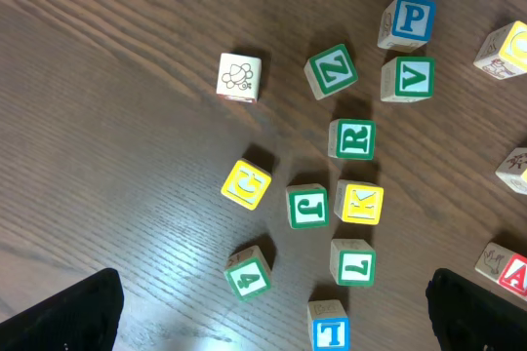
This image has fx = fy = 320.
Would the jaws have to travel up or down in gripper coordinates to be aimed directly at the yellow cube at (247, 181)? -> Down
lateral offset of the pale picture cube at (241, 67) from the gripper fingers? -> 2.3 centimetres to the left
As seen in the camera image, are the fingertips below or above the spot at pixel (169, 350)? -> Above
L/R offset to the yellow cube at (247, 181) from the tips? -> 1.9 centimetres to the left
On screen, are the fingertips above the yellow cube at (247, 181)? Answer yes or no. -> No
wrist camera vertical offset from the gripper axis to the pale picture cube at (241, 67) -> 4.1 centimetres up
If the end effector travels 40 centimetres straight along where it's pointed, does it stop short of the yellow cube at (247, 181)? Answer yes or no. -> No
